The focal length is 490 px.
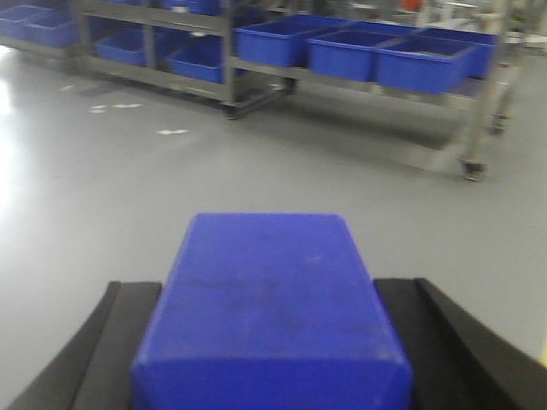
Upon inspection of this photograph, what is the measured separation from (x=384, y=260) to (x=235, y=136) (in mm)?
1201

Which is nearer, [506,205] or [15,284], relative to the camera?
[15,284]

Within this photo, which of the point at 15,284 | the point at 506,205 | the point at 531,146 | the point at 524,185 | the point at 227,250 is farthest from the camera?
the point at 531,146

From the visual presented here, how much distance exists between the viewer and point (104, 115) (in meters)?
2.832

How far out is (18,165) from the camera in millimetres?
2318

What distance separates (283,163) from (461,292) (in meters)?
1.057

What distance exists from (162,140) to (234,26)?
0.717 metres

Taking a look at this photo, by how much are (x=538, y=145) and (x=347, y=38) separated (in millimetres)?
1151

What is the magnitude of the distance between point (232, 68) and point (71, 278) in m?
1.546

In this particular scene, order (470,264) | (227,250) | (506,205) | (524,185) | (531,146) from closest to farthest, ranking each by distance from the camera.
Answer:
(227,250)
(470,264)
(506,205)
(524,185)
(531,146)

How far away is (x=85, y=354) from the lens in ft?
0.306

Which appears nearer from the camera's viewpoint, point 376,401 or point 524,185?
point 376,401

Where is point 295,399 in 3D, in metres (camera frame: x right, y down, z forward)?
(0.003, 0.030, 0.078)

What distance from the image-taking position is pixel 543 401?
0.075 meters

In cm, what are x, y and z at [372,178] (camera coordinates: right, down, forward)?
(46.2, -12.7, 231.3)

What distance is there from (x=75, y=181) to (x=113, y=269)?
2.193ft

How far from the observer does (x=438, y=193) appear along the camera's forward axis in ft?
7.187

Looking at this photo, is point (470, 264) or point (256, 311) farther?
point (470, 264)

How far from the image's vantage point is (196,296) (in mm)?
96

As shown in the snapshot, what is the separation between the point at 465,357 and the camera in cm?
9.0

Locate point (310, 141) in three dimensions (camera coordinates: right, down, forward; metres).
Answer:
(0.200, -0.343, 2.642)

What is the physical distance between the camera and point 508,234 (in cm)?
190.7

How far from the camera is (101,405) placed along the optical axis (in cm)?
8.1
